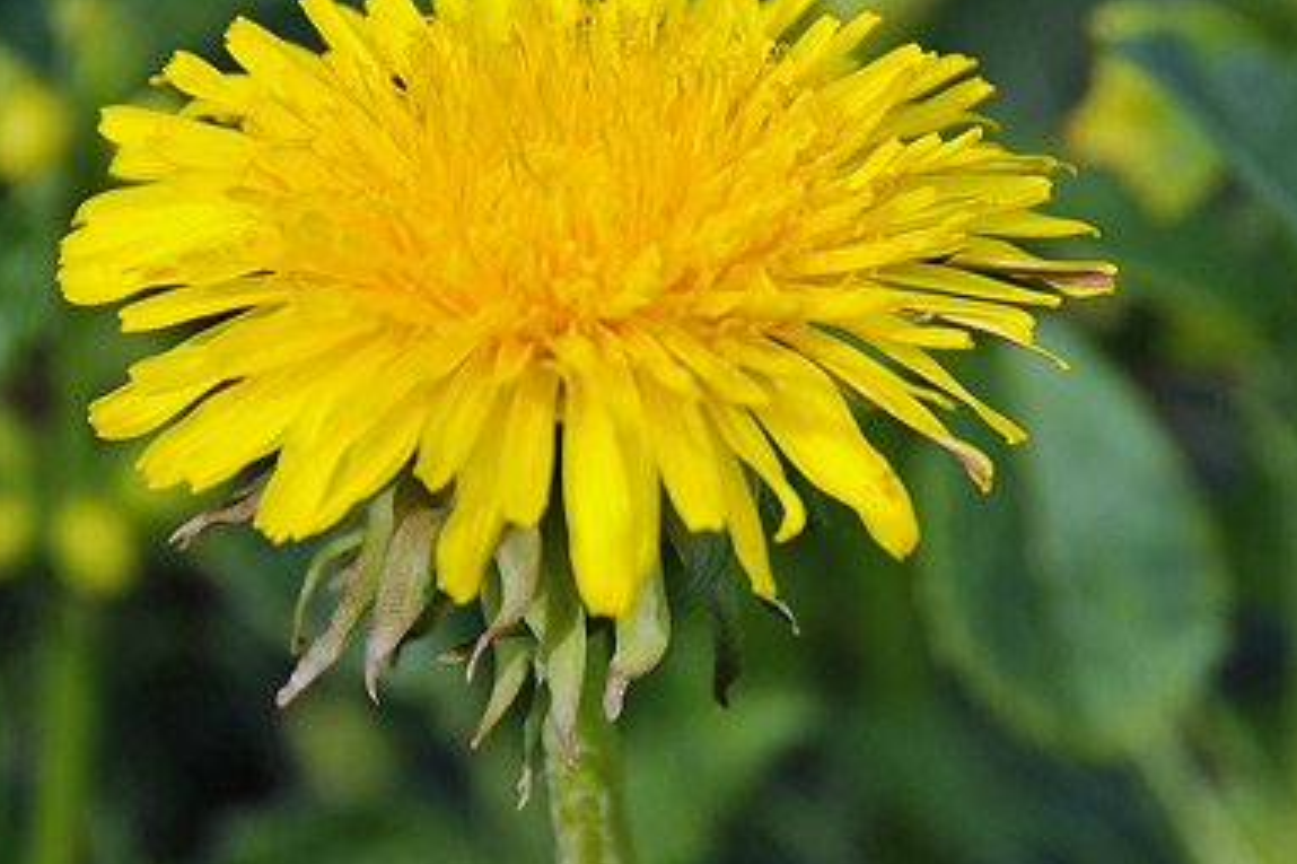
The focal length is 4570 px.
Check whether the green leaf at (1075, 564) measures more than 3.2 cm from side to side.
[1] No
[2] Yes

1

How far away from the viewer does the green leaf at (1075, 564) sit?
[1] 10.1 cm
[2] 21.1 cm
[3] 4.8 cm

2

